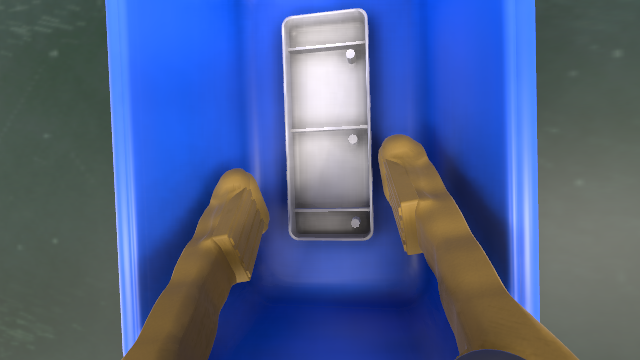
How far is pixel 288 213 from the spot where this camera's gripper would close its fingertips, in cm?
3.2

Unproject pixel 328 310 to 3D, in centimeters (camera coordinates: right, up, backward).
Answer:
(0.4, -6.2, -15.6)

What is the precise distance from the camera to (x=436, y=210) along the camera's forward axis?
9.1 centimetres

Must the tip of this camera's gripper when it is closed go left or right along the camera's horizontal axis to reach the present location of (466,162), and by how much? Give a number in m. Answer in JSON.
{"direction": "right", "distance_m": 0.049}

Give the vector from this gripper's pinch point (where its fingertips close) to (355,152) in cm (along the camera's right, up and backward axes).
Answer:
(1.7, 1.6, -2.7)

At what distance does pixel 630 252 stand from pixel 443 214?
125 mm

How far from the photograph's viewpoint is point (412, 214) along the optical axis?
3.82 inches

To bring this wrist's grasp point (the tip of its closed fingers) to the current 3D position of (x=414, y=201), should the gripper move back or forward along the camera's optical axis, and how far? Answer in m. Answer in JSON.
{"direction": "back", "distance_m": 0.041}

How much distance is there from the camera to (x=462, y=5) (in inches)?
4.33

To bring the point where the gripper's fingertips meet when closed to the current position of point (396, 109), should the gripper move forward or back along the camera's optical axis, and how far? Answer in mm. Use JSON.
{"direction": "forward", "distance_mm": 24}

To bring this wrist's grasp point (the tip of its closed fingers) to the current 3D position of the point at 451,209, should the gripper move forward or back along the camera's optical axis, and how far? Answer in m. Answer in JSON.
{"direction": "back", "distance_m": 0.046}

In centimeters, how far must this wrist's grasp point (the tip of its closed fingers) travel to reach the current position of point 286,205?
4.2

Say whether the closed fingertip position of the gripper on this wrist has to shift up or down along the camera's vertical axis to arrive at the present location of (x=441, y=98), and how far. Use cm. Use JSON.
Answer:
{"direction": "up", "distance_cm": 3.5}

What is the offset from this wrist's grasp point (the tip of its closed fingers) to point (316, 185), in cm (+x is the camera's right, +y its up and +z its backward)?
(-0.2, -0.1, -3.1)

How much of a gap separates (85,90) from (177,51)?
109 mm

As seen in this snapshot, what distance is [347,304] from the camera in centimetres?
16.0

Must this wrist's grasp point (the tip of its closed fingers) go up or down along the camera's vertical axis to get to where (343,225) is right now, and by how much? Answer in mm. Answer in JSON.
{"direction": "down", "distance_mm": 21}

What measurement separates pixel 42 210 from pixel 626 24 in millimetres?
327

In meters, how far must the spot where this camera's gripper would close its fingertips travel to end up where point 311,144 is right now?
0.037

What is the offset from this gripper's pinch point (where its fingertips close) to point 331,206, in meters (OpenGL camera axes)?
(0.006, -0.012, -0.030)
